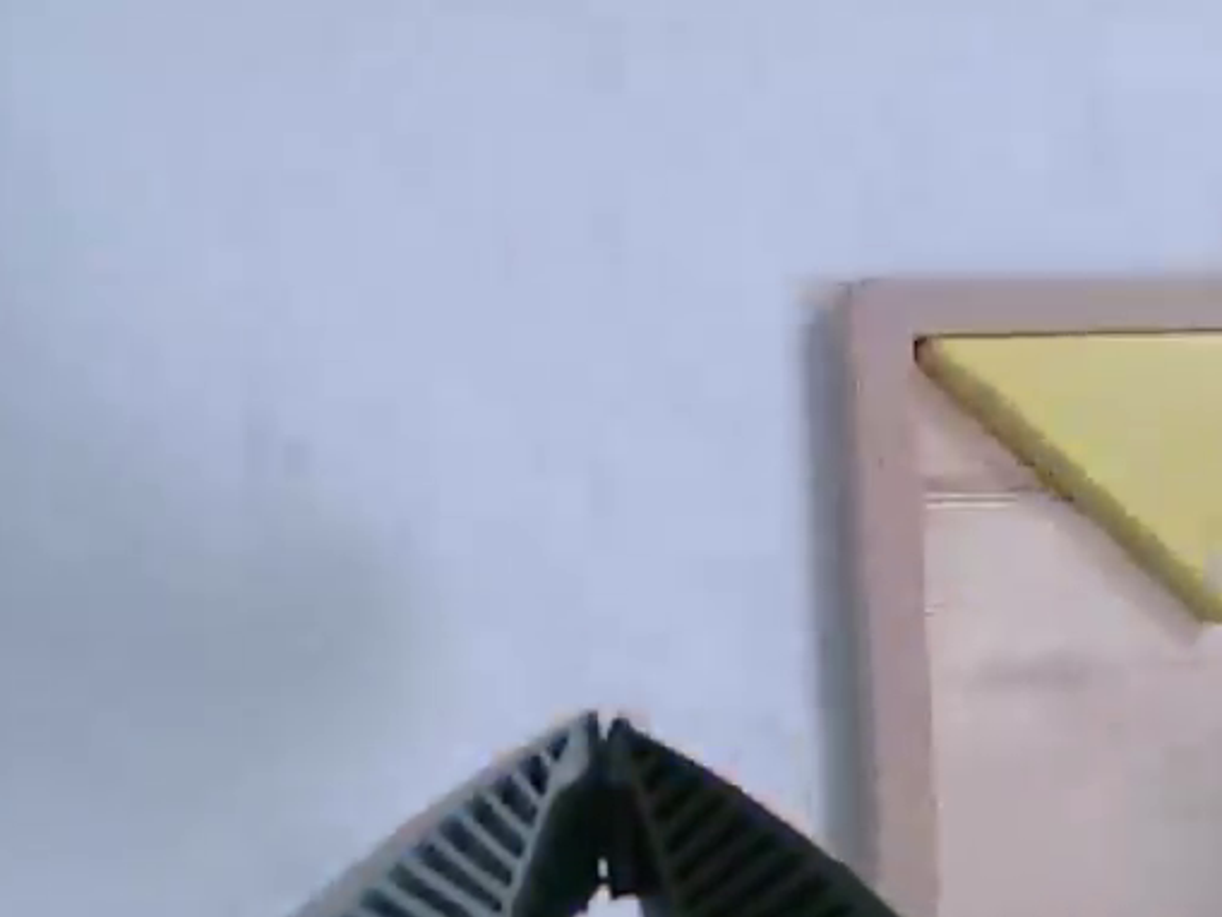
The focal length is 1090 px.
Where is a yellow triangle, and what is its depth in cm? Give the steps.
Position in the image: (1194, 447)
Endpoints: (1175, 333), (1178, 597)
Apparent size = sqrt((1178 - 1175)**2 + (597 - 333)**2) = 264 px
Real size ~ 4.1 cm
Depth = focal length * real size / apparent size = 1090 * 4.1 / 264 = 16.9 cm
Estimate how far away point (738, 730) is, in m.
0.171
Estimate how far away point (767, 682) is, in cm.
17.2
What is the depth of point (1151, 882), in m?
0.174
